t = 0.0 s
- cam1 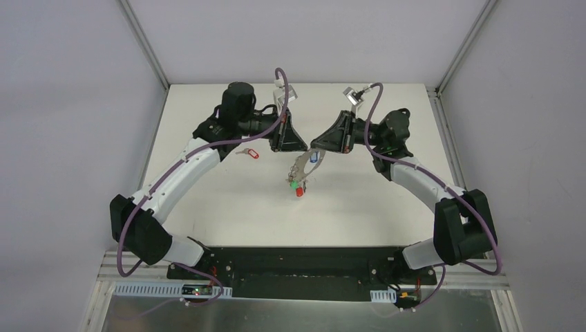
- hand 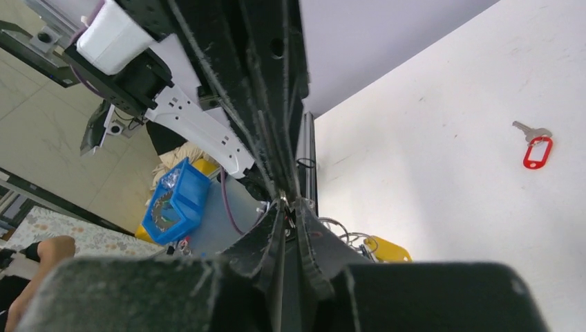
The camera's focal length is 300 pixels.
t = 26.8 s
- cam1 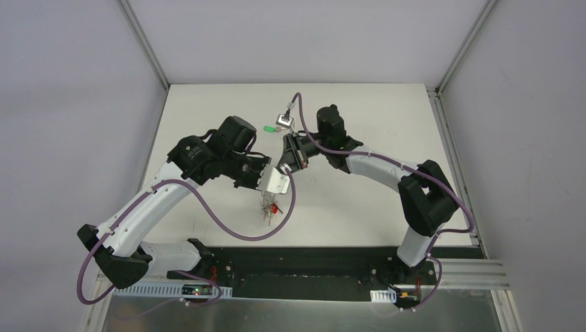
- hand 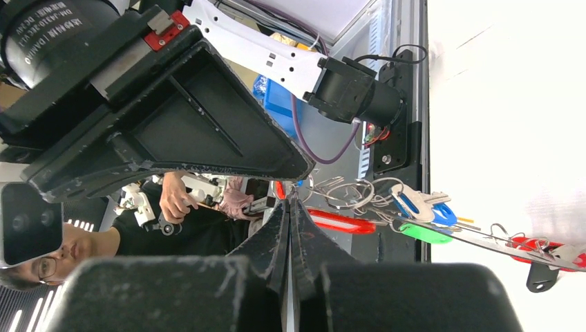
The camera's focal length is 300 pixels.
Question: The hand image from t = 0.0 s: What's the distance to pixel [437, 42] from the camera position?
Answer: 65.1 centimetres.

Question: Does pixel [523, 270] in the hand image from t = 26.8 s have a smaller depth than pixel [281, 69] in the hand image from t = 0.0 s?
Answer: No.

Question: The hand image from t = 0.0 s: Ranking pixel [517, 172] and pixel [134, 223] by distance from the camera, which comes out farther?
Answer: Pixel [134, 223].

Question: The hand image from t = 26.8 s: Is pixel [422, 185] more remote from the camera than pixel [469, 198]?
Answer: Yes.

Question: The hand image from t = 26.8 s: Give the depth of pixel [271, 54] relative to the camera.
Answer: 40.2 centimetres.

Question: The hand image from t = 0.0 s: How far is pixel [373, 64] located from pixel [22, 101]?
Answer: 271.0 centimetres.

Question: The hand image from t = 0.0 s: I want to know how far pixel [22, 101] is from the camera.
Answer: 223.2 centimetres.

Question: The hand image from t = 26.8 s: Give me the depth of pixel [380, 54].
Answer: 55.2 centimetres.

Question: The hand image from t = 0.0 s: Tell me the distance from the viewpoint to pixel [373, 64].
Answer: 73.1 centimetres.

